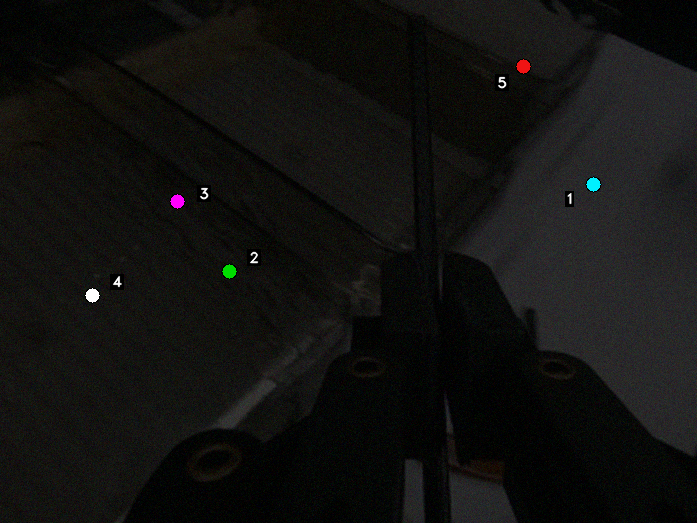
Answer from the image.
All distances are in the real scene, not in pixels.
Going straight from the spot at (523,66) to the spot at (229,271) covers 0.350 m.
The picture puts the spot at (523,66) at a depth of 0.431 m.
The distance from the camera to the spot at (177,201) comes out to 0.230 m.
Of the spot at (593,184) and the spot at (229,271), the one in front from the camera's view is the spot at (229,271).
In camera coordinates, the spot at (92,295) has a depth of 0.254 m.
